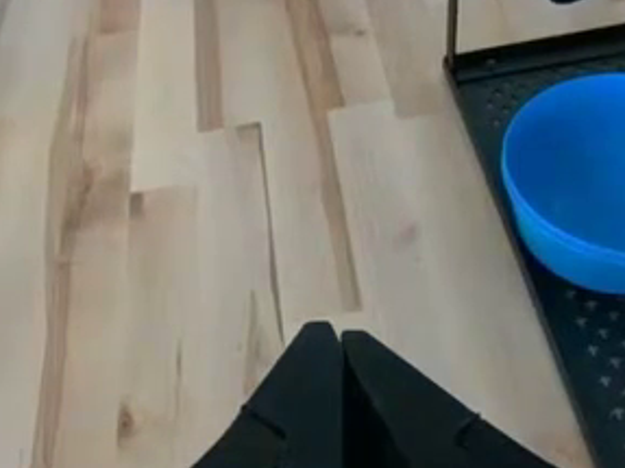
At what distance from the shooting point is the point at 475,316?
0.365 meters

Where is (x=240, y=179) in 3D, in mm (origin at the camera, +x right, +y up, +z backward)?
(-45, 34, -440)

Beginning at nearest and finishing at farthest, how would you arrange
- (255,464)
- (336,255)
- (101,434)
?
1. (255,464)
2. (101,434)
3. (336,255)

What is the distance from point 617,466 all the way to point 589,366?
0.048 meters

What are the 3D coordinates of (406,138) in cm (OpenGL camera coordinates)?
(5.8, 6.0, -44.5)

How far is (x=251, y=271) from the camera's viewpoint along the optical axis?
398mm

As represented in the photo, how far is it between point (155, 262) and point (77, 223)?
64 millimetres

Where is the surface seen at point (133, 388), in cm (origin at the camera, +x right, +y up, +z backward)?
(-9.3, -8.0, -36.2)

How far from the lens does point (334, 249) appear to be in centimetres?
40.0

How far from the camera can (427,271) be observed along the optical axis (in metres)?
0.384

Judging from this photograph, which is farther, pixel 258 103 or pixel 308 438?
pixel 258 103

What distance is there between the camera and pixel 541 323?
357 mm

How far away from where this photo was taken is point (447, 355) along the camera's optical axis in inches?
13.93

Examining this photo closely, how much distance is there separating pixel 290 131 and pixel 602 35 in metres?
0.216

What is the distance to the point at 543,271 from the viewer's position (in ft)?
1.229

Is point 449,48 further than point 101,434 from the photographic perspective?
Yes

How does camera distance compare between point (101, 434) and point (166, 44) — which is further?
point (166, 44)

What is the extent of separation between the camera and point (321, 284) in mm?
387

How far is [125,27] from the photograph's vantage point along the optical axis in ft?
1.805

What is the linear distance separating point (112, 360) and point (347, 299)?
130 mm

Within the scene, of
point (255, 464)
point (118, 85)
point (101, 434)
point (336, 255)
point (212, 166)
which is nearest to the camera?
point (255, 464)

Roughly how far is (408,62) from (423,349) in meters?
0.219

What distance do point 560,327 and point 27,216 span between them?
12.70 inches
